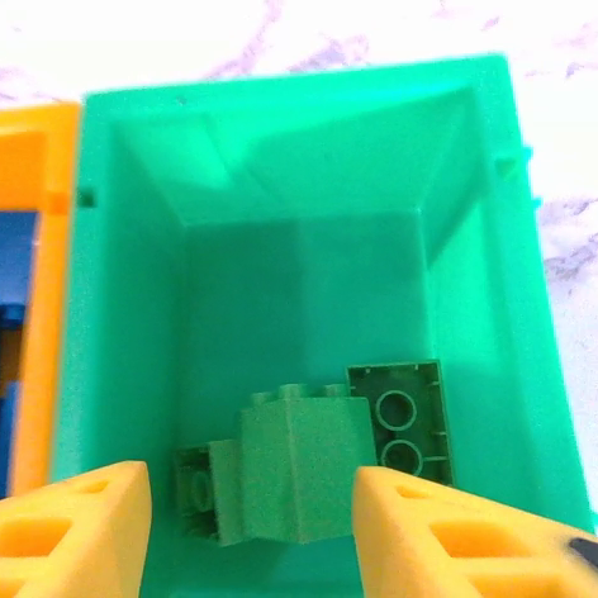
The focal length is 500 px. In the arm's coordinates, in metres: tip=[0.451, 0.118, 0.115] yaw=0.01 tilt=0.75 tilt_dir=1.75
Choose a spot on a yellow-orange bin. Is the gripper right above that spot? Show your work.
Yellow-orange bin: at (5, 160)
Spot straight below the gripper: (281, 478)
Offset right in the picture: about -0.087 m
Offset up in the picture: about 0.099 m
Picture right, in the arm's axes = (cos(yaw), sin(yaw)) = (cos(0.01), sin(0.01)) = (1.000, 0.010)
Picture up, in the arm's axes = (-sin(yaw), cos(yaw)) = (-0.010, 1.000)
Move = offset right * picture right + offset up * picture up = -0.087 * (1.000, 0.010) + 0.099 * (-0.010, 1.000) = (-0.088, 0.098) m
New position = tip + move = (0.451, 0.118) + (-0.088, 0.098) = (0.363, 0.216) m
Distance to move = sqrt((-0.088)^2 + 0.098^2) = 0.132 m
Lined up (within 0.02 m)? 0.132 >= 0.02, so no
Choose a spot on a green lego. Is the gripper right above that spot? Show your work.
Green lego: at (307, 442)
Spot straight below the gripper: (281, 478)
Offset right in the picture: about 0.008 m
Offset up in the picture: about 0.009 m
Picture right, in the arm's axes = (cos(yaw), sin(yaw)) = (cos(0.01), sin(0.01)) = (1.000, 0.010)
Picture up, in the arm's axes = (-sin(yaw), cos(yaw)) = (-0.010, 1.000)
Move = offset right * picture right + offset up * picture up = 0.008 * (1.000, 0.010) + 0.009 * (-0.010, 1.000) = (0.008, 0.009) m
New position = tip + move = (0.451, 0.118) + (0.008, 0.009) = (0.459, 0.127) m
Distance to move = sqrt(0.008^2 + 0.009^2) = 0.012 m
Lined up (within 0.02 m)? 0.012 < 0.02, so yes
